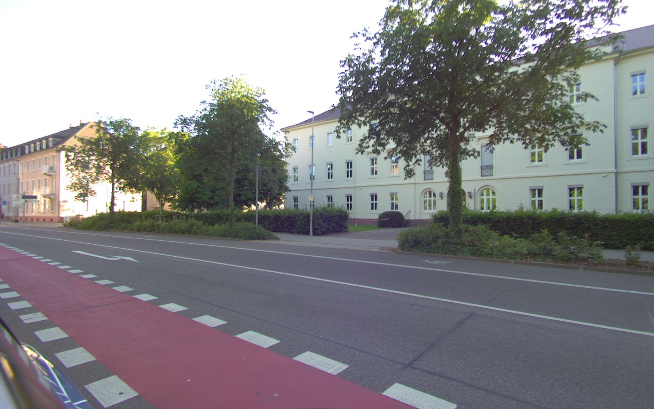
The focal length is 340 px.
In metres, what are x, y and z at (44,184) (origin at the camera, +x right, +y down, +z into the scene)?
(-45.17, -3.01, 55.40)

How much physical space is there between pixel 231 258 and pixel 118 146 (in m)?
25.7

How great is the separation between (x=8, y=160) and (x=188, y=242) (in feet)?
245

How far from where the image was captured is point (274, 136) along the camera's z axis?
72.6 ft

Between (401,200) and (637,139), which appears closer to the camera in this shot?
(637,139)

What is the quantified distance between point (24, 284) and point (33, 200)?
2255 inches

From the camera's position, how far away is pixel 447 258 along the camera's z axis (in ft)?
38.8

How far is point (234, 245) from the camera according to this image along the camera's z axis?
16785 mm

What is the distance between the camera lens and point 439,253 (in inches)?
494

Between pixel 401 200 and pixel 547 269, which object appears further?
pixel 401 200

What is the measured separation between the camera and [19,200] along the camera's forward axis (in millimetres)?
51034

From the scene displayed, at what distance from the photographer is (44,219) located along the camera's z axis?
54.7 metres

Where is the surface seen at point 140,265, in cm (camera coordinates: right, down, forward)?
(-501, 166, 936)

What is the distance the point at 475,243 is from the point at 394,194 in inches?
992

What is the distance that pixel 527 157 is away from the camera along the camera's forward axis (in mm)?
28891

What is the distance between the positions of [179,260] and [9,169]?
79.0 metres

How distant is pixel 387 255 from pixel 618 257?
24.7 ft

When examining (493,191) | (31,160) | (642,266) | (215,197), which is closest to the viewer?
(642,266)

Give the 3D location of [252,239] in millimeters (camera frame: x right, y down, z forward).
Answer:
(-4016, 2040, 19747)

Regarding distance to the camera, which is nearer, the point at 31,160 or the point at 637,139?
the point at 637,139

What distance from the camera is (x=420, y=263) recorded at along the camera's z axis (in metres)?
10.5

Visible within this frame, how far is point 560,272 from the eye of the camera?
8870 millimetres

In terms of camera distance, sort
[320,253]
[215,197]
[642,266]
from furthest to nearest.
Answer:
[215,197] → [320,253] → [642,266]
